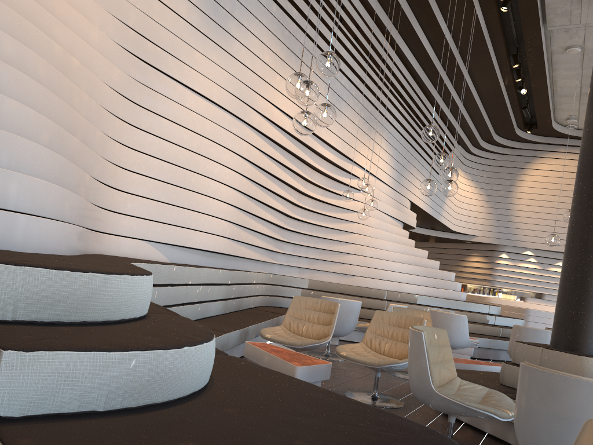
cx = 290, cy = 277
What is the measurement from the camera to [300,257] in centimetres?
852

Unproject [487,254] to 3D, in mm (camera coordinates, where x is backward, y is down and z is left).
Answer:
(-15988, -742, -6179)

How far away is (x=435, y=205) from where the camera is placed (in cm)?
1293

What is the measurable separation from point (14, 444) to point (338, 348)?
354 cm

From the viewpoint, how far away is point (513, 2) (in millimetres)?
8703

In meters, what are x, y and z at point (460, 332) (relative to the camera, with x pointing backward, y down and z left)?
(-6.76, 0.72, -2.25)

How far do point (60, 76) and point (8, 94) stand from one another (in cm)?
62

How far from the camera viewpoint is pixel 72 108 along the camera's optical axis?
3145mm

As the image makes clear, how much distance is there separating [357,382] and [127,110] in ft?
10.7

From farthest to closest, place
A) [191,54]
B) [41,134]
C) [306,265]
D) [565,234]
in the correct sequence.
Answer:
[565,234]
[306,265]
[191,54]
[41,134]

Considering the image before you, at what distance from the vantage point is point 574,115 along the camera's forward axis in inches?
531

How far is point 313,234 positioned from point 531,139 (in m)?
9.86

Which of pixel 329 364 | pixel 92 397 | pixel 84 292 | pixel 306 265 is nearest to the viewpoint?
pixel 92 397

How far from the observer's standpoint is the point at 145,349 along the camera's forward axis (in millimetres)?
1418

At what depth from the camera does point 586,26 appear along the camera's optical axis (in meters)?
8.97

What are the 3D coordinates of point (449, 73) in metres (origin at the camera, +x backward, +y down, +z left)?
(-10.72, -4.29, -3.34)

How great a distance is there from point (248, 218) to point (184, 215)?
147cm

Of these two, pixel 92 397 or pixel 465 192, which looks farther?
pixel 465 192

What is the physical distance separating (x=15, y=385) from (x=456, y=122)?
44.4 feet

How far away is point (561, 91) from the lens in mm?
12129

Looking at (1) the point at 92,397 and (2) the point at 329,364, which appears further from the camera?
(2) the point at 329,364

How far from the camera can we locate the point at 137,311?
187 cm

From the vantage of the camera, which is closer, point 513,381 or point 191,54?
point 513,381
